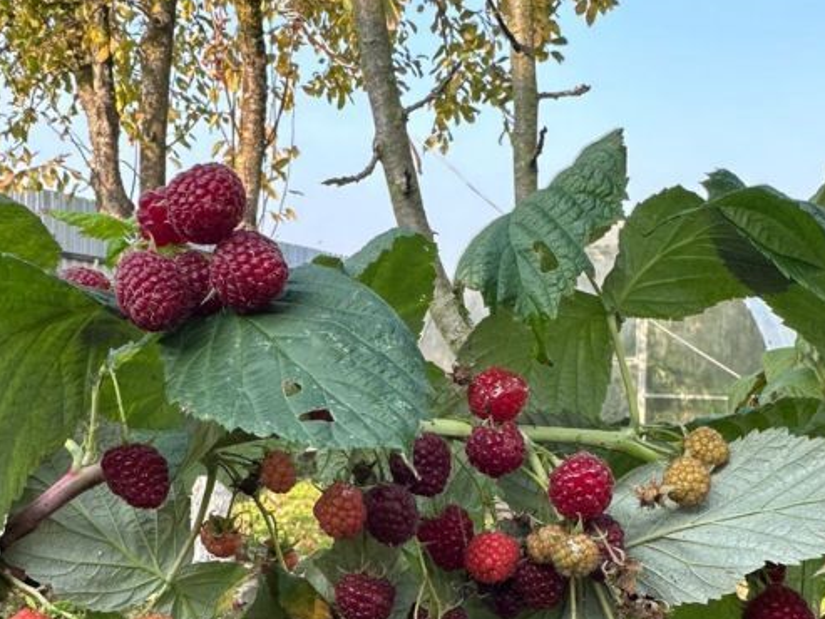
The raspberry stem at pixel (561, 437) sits 53.5 cm from the camera.
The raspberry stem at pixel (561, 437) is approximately 0.5 cm in width.
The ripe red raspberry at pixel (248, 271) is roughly 2.0 cm across.
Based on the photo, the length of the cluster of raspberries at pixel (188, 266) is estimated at 5.1 cm.
